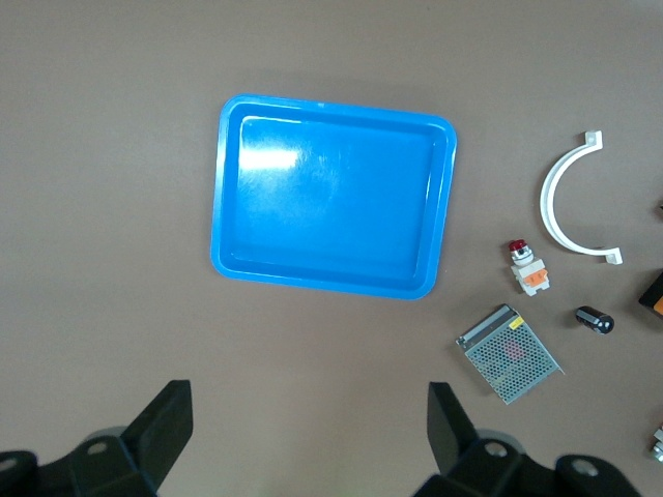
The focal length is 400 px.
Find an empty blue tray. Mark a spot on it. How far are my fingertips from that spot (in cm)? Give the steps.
Where the fingertips would meet: pixel (309, 404), depth ~ 16.4 cm
Empty blue tray: pixel (334, 196), depth ~ 60.2 cm
Ahead = object depth - fingertip depth = 60.2 - 16.4 = 43.8 cm
Right of the fingertips ~ 0.9 cm
Down from the fingertips ~ -14.7 cm
Straight-line distance = sqrt(ahead**2 + right**2 + down**2) = sqrt(43.8**2 + 0.9**2 + (-14.7)**2) = 46.2 cm
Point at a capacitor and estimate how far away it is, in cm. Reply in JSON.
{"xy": [595, 320], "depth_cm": 58.1}
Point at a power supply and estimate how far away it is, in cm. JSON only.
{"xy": [509, 354], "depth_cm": 59.6}
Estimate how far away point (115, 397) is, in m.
0.663
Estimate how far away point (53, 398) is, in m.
0.665
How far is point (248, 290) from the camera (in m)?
0.629
